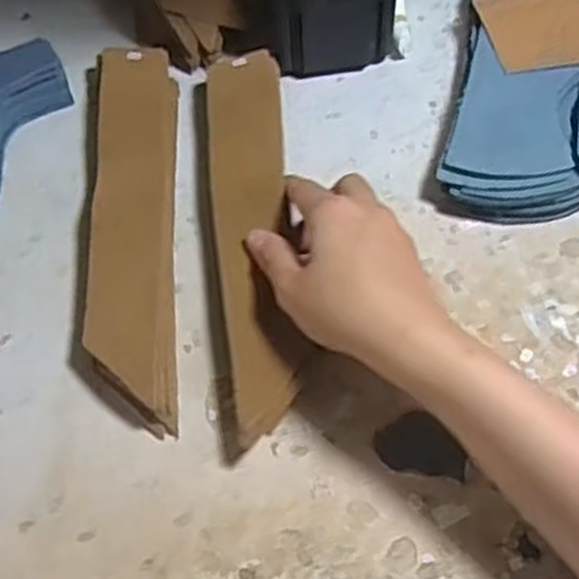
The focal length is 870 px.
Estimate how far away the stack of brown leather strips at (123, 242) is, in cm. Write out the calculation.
Endpoints: (155, 48), (155, 433)
Actual size ~ 21.0 cm
Size in the image = 433 - 48 = 385 px
Distance from the camera = focal length * actual size / size in the image = 870 * 21.0 / 385 = 47.5 cm
